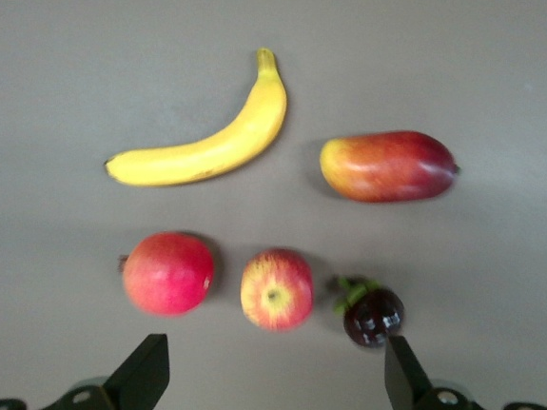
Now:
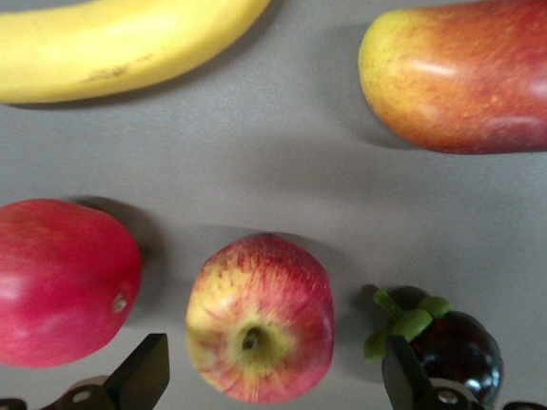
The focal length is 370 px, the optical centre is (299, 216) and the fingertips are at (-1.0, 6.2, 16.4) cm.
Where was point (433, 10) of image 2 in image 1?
[349, 141]
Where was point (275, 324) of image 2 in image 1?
[283, 287]
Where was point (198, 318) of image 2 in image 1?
[247, 283]
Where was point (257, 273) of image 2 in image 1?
[274, 263]
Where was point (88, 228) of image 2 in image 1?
[192, 245]
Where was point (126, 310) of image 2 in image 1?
[208, 287]
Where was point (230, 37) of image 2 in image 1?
[259, 151]
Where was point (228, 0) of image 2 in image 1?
[258, 137]
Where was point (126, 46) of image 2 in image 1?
[212, 160]
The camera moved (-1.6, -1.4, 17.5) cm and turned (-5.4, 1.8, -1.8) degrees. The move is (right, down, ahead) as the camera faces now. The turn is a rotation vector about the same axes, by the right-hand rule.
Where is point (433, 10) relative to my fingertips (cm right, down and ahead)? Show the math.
In image 1: (349, 141)
Lens distortion: small
Corrected for the turn = (349, 141) rotated by (5.4, -1.8, 1.8) degrees = (341, 106)
Shift in y = 106 - 10 = 96 px
Pixels from centre = 106 - 216 = -110 px
Depth = (focal length * move down - pixels from centre * move ahead) / shift = (370 * (-1.4) - (-110) * 17.5) / 96 = (-518 - (-1925)) / 96 = 1407 / 96 = 14.7 cm
Right of the camera = (x - centre x) * depth / focal length = (433 - 299) * 14.7 / 370 = 5.3 cm
Down from the camera = (y - centre y) * depth / focal length = (10 - 216) * 14.7 / 370 = -8.2 cm
Offset = (right, down, depth) - fingertips = (5.3, -8.2, 14.7) - (-1.0, 6.2, 16.4) = (6.3, -14.4, -1.7) cm
Between the fingers? no
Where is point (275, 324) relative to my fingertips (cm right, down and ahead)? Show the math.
In image 1: (283, 287)
Lens distortion: small
Corrected for the turn = (283, 287) rotated by (5.4, -1.8, 1.8) degrees = (270, 251)
Shift in y = 251 - 324 = -73 px
Pixels from centre = 251 - 216 = 35 px
Depth = (focal length * move down - pixels from centre * move ahead) / shift = (370 * (-1.4) - 35 * 17.5) / (-73) = (-518 - 612.5) / (-73) = -1130.5 / (-73) = 15.5 cm
Right of the camera = (x - centre x) * depth / focal length = (275 - 299) * 15.5 / 370 = -1.0 cm
Down from the camera = (y - centre y) * depth / focal length = (324 - 216) * 15.5 / 370 = 4.5 cm
Offset = (right, down, depth) - fingertips = (-1.0, 4.5, 15.5) - (-1.0, 6.2, 16.4) = (0.0, -1.7, -0.9) cm
Between the fingers? maybe
